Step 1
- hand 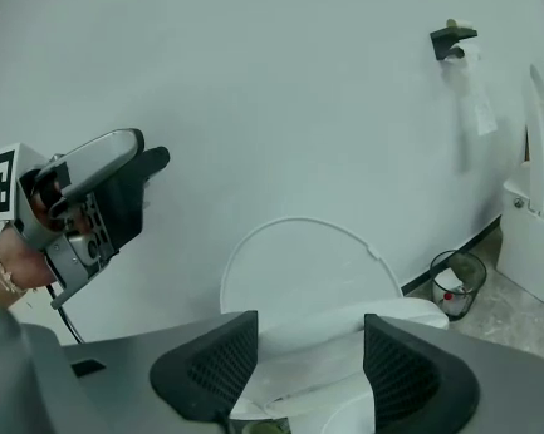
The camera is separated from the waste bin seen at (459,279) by 63.1 cm.
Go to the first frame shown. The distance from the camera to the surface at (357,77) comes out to 41.7 cm.
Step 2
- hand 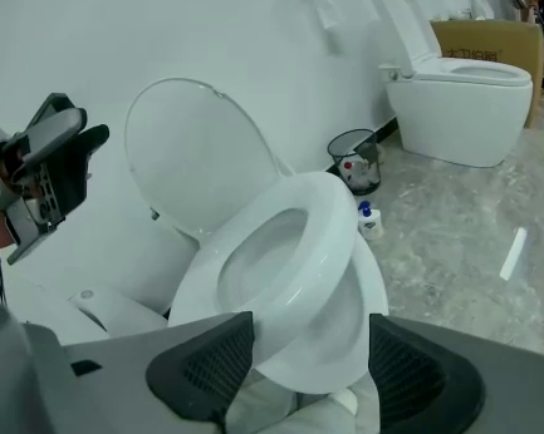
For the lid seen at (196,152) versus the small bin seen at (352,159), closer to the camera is the lid.
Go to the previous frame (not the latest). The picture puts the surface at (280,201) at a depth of 54.5 cm.
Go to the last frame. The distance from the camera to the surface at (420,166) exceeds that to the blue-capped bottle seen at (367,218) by 16.0 cm.
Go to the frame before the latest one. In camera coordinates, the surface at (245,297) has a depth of 29.7 cm.
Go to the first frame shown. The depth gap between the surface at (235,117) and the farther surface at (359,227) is 15.6 cm.
